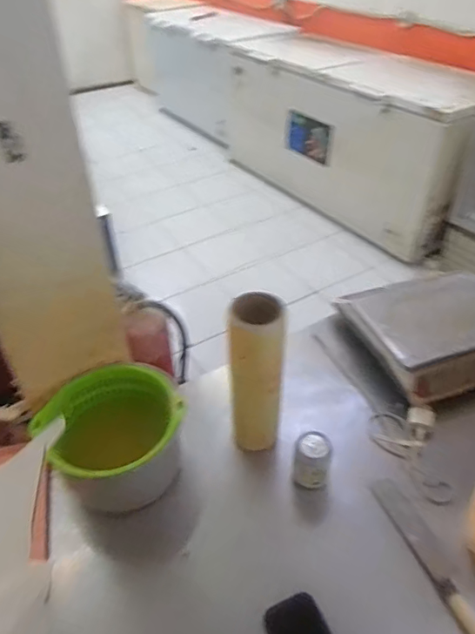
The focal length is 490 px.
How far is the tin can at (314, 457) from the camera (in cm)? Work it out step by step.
Edges: (315, 431), (308, 489)
Actual span ≈ 10.2 cm
Span in pixels = √((315 - 308)² + (489 - 431)²) = 58 px
Distance = focal length · actual span / span in pixels = 490 · 10.2 / 58 = 86.2 cm
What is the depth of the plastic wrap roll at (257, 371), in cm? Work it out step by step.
Edges: (257, 291), (257, 451)
Actual span ≈ 26.7 cm
Span in pixels = 451 - 291 = 160 px
Distance = focal length · actual span / span in pixels = 490 · 26.7 / 160 = 81.8 cm
